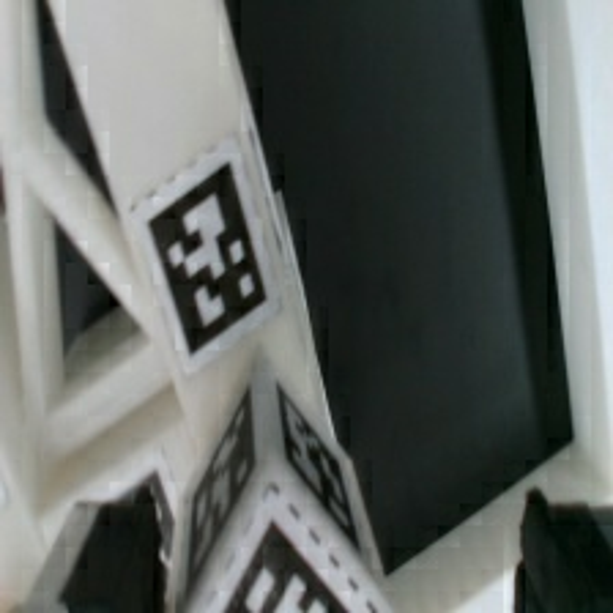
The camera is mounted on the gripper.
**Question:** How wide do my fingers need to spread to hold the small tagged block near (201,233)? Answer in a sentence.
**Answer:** A grasp on the small tagged block near (201,233) requires a jaw opening of about 0.026 m.

